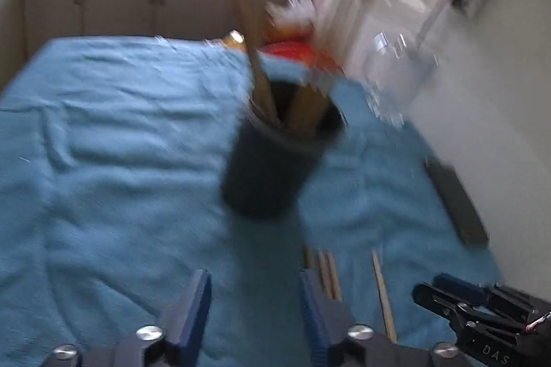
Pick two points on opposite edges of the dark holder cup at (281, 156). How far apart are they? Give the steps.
True size ≈ 6.2 cm
Edge pixels: (235, 142), (314, 167)
Apparent size = √((314 - 235)² + (167 - 142)²) = 83 px
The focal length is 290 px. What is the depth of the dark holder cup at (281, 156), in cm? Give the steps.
Depth = focal length × true size / apparent size = 290 × 6.2 / 83 = 21.7 cm
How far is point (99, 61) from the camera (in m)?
0.35
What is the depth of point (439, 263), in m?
0.29
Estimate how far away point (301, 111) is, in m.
0.23
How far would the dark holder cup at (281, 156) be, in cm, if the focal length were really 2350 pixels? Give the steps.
Depth = focal length × true size / apparent size = 2350 × 6.2 / 83 = 175.5 cm
